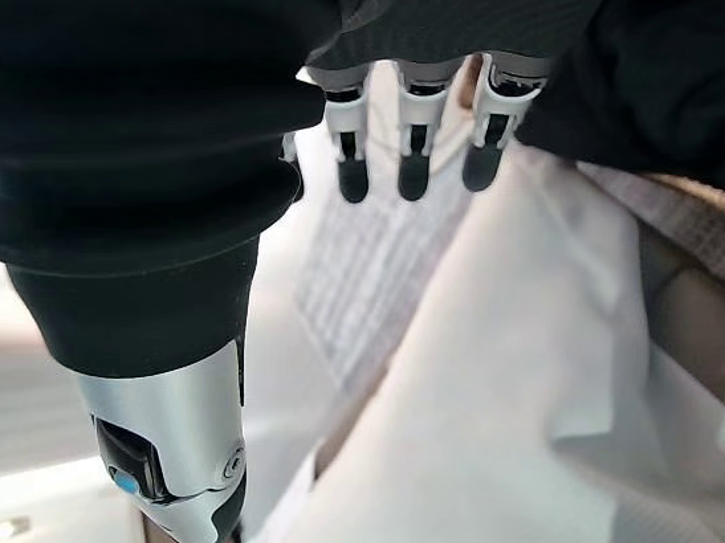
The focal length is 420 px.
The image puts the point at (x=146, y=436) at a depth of 2.9 inches.
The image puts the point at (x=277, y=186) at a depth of 2.7 inches.
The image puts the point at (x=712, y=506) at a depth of 9.6 inches.
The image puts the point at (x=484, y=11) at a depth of 3.5 inches.
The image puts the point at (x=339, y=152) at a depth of 6.0 inches.
